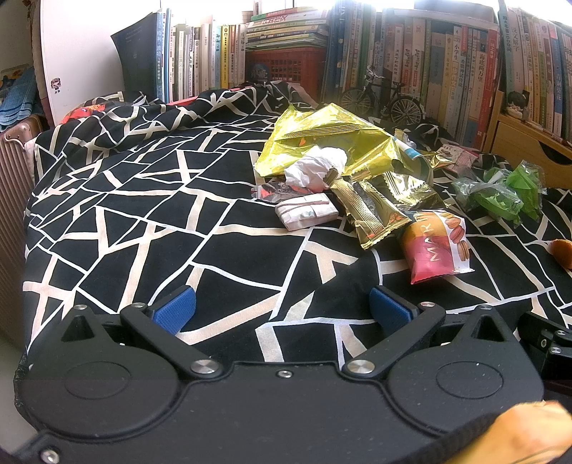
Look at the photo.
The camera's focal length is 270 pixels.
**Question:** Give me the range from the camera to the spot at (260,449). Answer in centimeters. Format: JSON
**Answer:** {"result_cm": 3.6}

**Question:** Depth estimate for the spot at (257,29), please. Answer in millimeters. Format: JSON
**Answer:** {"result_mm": 554}

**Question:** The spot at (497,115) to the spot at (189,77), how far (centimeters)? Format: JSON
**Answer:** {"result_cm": 61.5}

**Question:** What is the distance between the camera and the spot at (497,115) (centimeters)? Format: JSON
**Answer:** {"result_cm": 30.0}

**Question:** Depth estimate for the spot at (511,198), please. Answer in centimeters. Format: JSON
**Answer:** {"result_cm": 15.2}

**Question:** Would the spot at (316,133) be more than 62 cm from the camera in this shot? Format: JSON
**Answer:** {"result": false}

